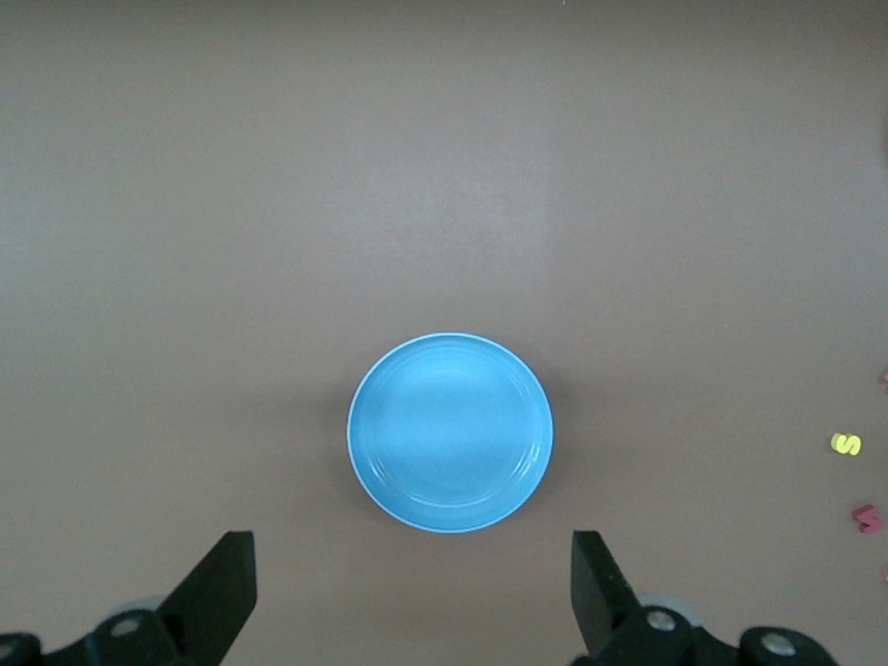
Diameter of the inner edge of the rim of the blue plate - 18.6 cm
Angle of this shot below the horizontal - 85°
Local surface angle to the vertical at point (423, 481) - 88°
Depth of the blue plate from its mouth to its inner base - 1.9 cm
